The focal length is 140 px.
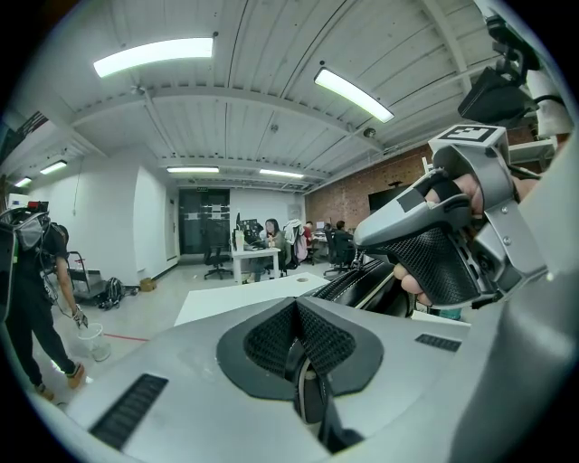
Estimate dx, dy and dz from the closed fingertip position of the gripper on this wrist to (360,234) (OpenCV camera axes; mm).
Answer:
(58, -50, 17)

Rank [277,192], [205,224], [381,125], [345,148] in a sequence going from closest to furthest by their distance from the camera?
[381,125], [345,148], [205,224], [277,192]

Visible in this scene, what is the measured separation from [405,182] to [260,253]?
2960 millimetres

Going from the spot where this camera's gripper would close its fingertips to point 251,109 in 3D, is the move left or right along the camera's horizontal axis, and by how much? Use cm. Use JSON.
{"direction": "left", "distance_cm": 65.6}

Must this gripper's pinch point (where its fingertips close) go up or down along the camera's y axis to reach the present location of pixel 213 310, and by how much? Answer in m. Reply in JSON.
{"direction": "down", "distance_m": 0.202}

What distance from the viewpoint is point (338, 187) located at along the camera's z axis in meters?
3.949

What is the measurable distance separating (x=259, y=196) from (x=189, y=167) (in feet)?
8.211

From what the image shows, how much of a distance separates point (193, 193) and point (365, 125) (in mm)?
4996

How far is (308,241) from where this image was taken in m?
3.829

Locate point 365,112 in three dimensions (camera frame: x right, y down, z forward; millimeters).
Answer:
(1178, -1926, 1652)

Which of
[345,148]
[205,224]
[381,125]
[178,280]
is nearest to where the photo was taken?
[381,125]

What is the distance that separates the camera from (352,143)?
2.551 meters

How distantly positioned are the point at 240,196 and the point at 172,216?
2261 millimetres

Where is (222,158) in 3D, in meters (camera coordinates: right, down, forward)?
(-1.761, -1.789, 2.938)

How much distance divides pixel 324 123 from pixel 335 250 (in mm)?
2264

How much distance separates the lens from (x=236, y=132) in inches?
83.55

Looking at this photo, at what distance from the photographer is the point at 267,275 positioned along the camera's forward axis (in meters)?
2.906

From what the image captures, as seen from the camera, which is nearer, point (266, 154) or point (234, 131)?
point (234, 131)

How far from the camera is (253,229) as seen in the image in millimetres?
1675

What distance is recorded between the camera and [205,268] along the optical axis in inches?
130.18

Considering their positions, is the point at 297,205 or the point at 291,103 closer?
the point at 291,103

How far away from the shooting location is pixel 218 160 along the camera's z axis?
114.37 inches

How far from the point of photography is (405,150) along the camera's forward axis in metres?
2.017

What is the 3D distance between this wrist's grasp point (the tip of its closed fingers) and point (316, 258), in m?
4.148

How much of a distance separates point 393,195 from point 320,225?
99.61 inches

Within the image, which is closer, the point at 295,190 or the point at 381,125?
the point at 381,125

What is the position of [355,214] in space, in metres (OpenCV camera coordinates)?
(1.654, -0.426, 3.424)
